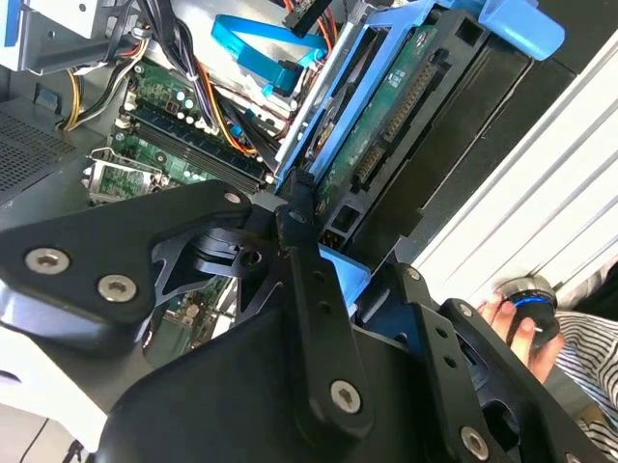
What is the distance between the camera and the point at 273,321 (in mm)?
84

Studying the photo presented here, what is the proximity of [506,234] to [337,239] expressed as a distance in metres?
0.36

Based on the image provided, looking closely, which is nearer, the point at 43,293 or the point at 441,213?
the point at 43,293

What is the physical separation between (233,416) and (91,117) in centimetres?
38.3

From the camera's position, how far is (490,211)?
0.41 meters

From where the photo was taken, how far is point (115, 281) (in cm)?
7.0

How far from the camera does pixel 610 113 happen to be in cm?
34.5

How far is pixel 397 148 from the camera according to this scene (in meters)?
0.12

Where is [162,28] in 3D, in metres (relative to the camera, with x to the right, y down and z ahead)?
(-0.093, -0.128, 0.242)

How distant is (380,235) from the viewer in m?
0.13

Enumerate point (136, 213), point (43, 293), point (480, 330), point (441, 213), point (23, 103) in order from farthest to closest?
point (23, 103)
point (441, 213)
point (480, 330)
point (136, 213)
point (43, 293)

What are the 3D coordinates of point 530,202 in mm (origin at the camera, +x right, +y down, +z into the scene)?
(234, -28, 398)

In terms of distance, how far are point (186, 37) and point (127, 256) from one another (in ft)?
0.84

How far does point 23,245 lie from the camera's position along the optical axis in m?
0.07

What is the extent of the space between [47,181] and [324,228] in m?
0.29

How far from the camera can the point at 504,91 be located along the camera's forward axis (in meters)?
0.10

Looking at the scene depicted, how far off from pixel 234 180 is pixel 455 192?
0.24 m

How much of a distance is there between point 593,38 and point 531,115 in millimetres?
38

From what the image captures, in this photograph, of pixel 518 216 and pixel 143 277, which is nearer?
pixel 143 277

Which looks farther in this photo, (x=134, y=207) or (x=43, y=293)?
(x=134, y=207)

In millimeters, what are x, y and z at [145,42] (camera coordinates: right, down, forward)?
(-136, -155, 316)

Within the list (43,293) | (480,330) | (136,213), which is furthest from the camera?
(480,330)

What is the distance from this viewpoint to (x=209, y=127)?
1.121 ft
